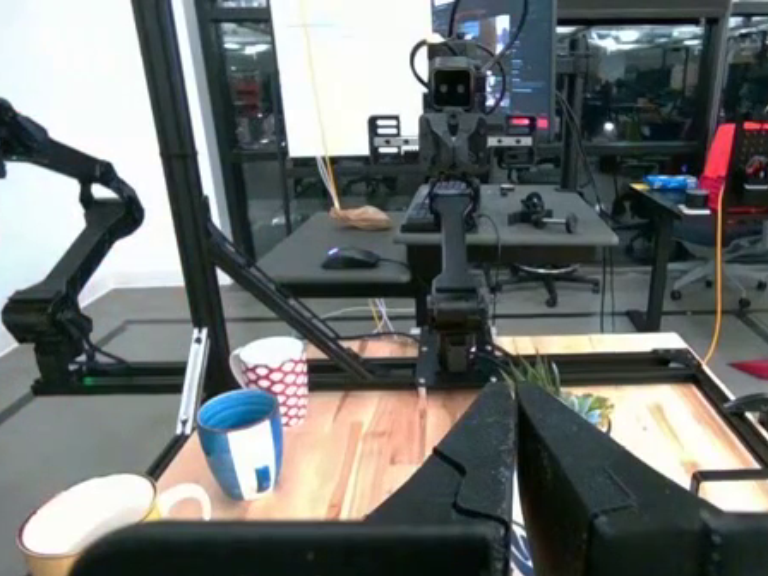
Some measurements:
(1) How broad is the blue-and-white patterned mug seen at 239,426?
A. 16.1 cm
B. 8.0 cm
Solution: B
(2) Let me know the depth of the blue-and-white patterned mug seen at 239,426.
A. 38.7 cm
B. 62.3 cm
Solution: B
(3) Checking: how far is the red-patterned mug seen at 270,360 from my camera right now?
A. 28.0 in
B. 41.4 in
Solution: A
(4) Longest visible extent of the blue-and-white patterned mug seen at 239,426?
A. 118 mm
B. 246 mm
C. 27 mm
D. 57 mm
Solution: A
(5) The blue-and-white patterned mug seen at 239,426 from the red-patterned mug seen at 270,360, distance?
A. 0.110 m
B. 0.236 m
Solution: A
